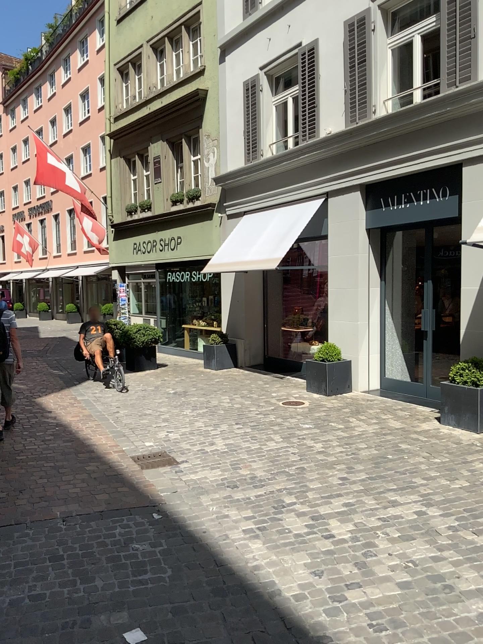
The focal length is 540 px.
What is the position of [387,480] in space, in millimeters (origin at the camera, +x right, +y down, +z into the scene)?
(1206, 1335, 4465)

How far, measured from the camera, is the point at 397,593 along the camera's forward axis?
9.55 feet

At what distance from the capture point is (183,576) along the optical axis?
3.07m

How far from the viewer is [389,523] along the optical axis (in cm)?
372

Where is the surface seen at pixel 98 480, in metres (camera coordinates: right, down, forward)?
(-1.24, 1.38, 4.62)

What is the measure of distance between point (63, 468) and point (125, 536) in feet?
5.38

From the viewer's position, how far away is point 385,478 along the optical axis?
4512mm

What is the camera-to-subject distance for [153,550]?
3361mm

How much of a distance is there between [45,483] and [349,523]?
2572mm

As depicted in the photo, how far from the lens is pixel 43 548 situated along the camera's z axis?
3381 mm

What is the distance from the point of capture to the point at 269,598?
2.88 metres

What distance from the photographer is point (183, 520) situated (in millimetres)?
3805

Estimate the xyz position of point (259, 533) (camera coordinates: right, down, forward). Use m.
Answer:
(0.11, 1.43, 3.59)

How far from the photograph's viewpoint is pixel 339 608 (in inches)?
110
